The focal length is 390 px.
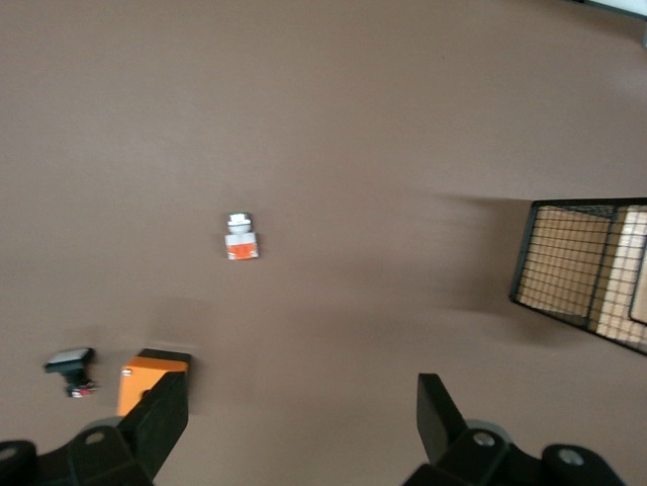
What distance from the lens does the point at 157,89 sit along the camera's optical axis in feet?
1.702

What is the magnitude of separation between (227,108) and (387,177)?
241 millimetres

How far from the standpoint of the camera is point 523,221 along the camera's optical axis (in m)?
0.591

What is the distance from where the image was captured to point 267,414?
0.581 metres

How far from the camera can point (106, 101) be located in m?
0.514

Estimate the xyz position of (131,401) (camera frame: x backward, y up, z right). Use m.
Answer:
(-0.499, -0.198, -0.250)

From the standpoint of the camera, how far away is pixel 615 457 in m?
0.651

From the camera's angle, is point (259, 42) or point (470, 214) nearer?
point (259, 42)

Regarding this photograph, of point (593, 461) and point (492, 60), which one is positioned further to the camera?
point (492, 60)

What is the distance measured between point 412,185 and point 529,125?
7.81 inches

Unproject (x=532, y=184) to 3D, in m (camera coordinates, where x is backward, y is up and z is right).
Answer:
(-0.587, 0.094, 0.310)

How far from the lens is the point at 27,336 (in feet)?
1.752

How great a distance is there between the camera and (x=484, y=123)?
1.870 feet

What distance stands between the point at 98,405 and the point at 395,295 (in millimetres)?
456

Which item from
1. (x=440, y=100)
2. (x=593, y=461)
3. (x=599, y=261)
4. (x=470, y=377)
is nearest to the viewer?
(x=593, y=461)

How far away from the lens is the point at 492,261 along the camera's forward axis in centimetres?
59.3

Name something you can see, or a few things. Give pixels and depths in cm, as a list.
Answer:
- tray [580, 267]: 48.2 cm
